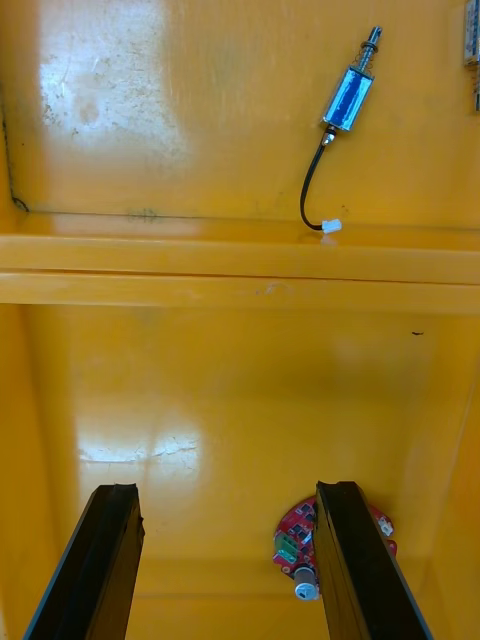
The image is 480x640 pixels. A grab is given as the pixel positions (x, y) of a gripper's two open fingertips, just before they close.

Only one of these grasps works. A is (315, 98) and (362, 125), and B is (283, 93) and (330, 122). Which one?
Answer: A

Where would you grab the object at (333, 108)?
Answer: [[324, 63], [383, 97]]

